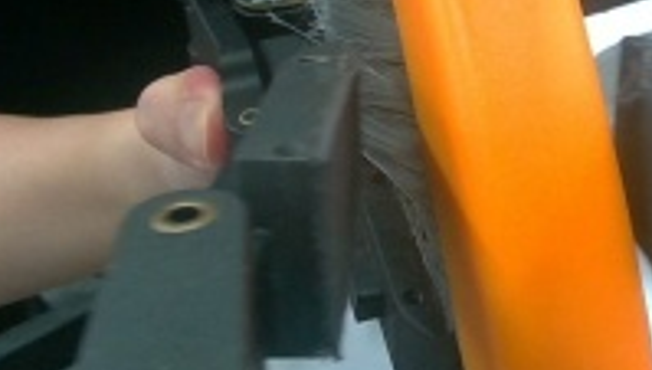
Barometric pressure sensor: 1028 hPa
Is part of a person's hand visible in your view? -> Yes, a thumb.
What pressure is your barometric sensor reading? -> My barometric sensor reads 1028 hPa.
18 cm: is the point at x=532, y=243 farther than that from the camera? -> No
Tell me if the spot located at x=516, y=204 is nearer to the camera than 10 cm. -> Yes
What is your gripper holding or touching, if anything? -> It seems to be against a dark block with grey bristles, though it's unclear whether it is gripping it.
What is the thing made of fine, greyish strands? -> Brush-like bristles.
